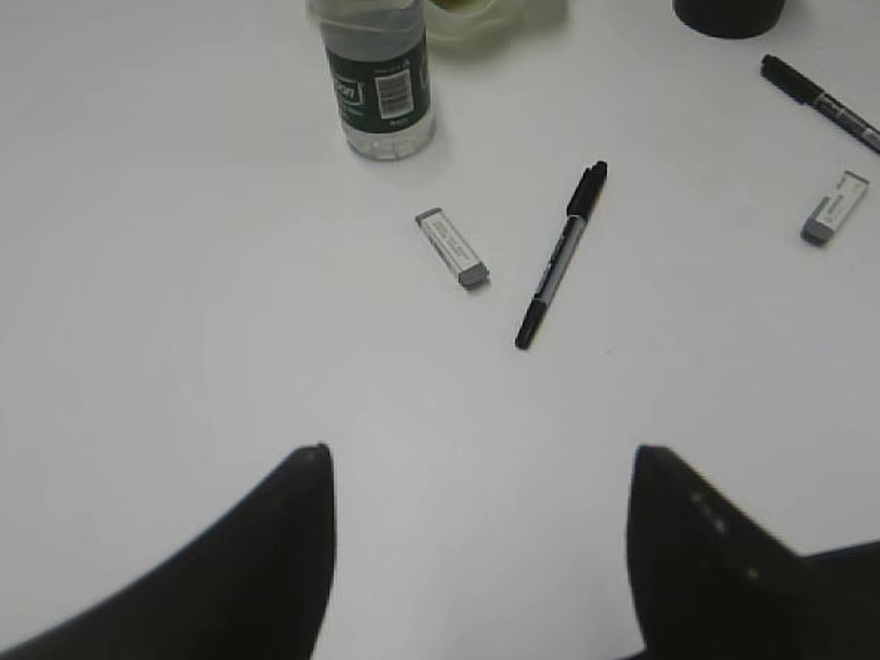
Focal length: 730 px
1. From the wrist cam's point of view, where is the bottle at x=368, y=11 relative to the gripper's aim, horizontally and vertically? Measure in millimeters.
54 mm to the left, then 78 mm up
2. The pen at x=592, y=180 closer than 510 mm to the fingertips?
yes
3. how far the eraser at x=468, y=269 from gripper fingers
Measure in millimeters.
~288 mm
4. How far past the fingertips, in the pointing direction, is the bottle at x=368, y=11? Measure in millimeters.
~311 mm
